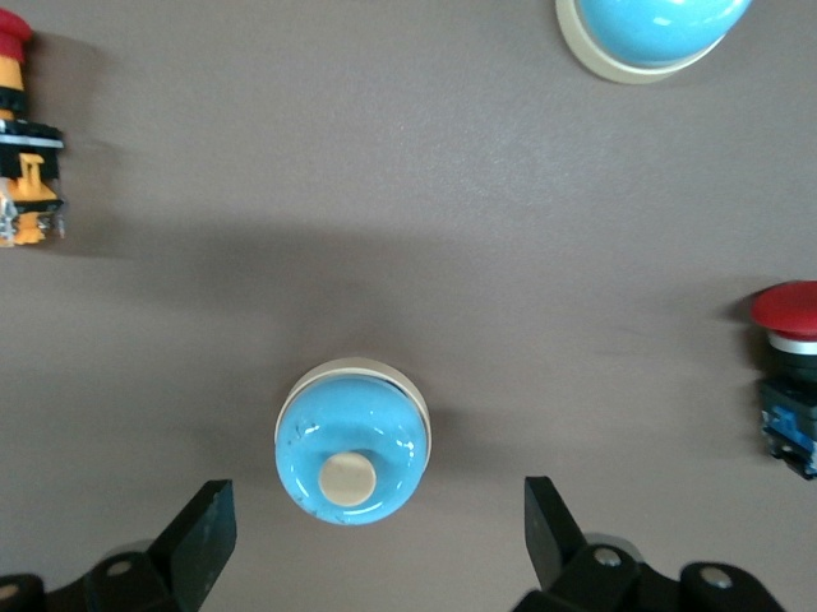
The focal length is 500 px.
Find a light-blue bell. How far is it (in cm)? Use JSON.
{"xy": [352, 430], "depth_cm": 17.5}
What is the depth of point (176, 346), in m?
0.202
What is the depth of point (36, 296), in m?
0.195
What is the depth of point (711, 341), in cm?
20.8
